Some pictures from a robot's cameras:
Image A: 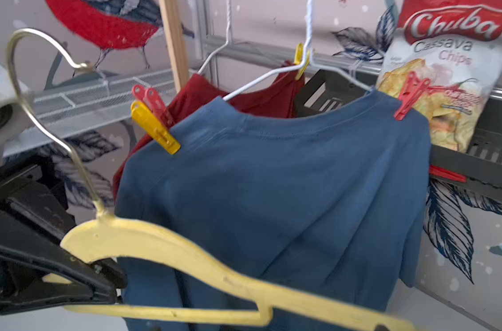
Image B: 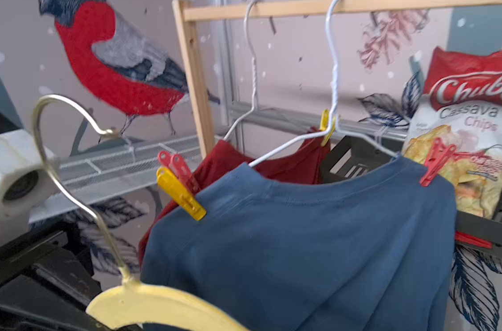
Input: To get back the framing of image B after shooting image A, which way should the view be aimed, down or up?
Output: up
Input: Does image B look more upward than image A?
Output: yes
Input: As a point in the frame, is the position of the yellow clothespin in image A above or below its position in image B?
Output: above
